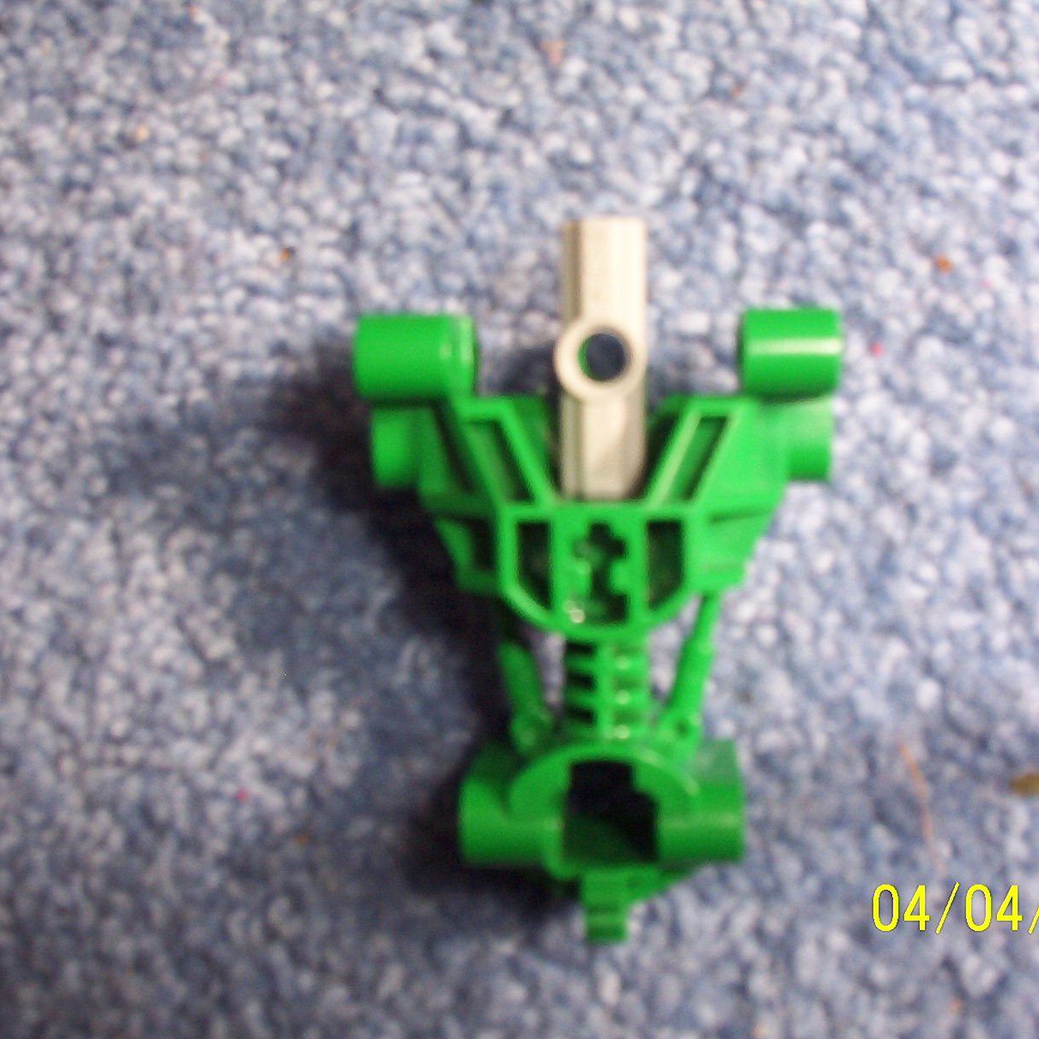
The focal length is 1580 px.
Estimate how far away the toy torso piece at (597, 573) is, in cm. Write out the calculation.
Edge pixels: (597, 219), (597, 940)
Real size ≈ 6.3 cm
Apparent size = 940 - 219 = 721 px
Depth = focal length · real size / apparent size = 1580 · 6.3 / 721 = 13.8 cm
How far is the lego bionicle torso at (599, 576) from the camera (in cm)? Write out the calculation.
Edge pixels: (599, 217), (599, 944)
Real size ≈ 6.4 cm
Apparent size = 944 - 217 = 727 px
Depth = focal length · real size / apparent size = 1580 · 6.4 / 727 = 13.9 cm
